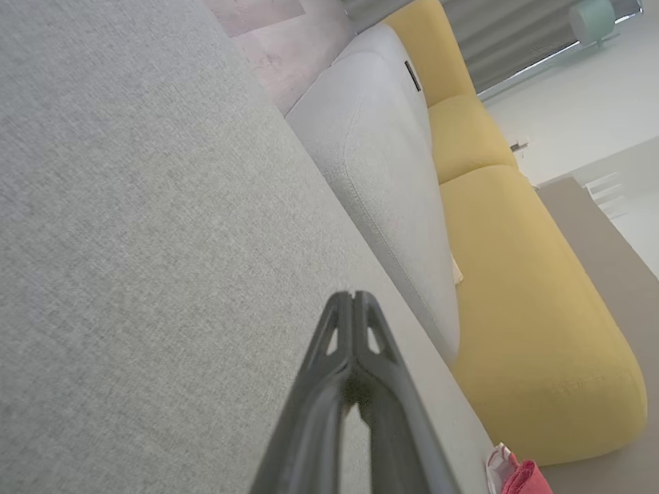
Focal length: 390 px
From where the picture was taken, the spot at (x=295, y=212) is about 0.31 m away.
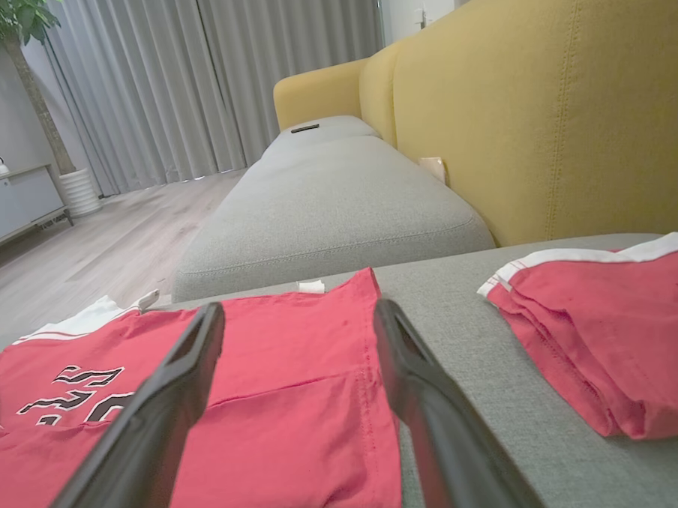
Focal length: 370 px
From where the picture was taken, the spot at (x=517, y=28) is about 0.54 m away.
